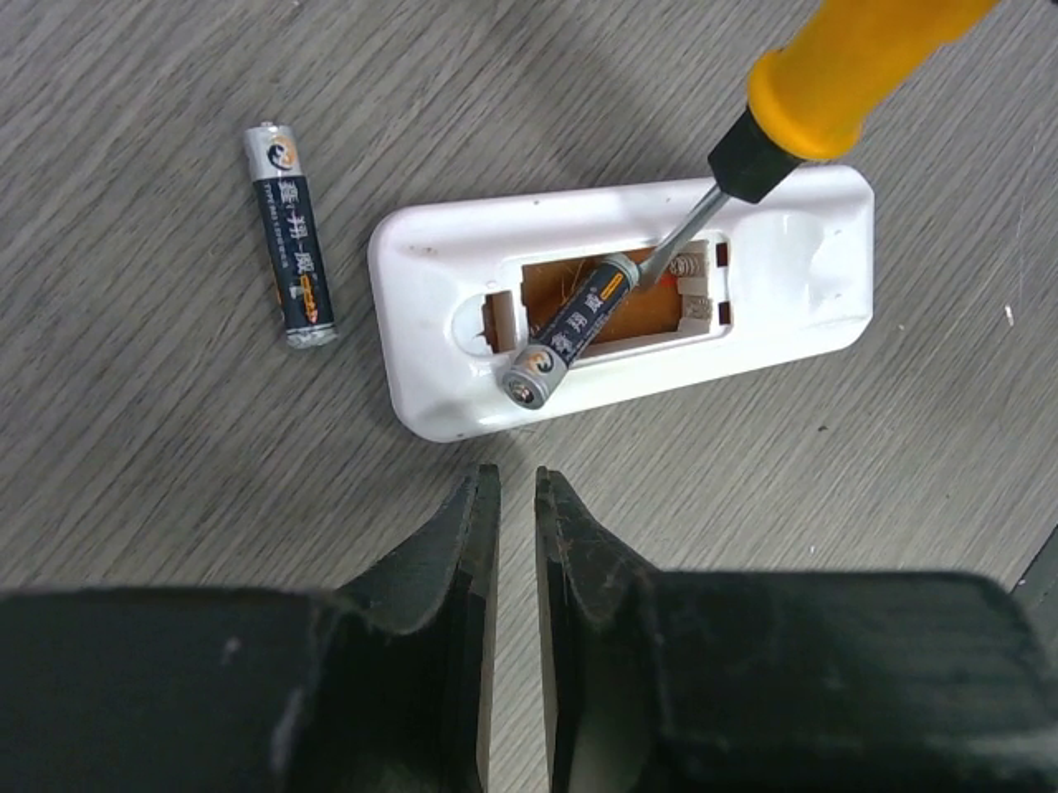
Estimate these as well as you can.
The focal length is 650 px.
Physically, the battery at column 276, row 174 is about 1.7 inches in length.
Comparing the screwdriver and the battery at column 276, row 174, the more distant object is the battery.
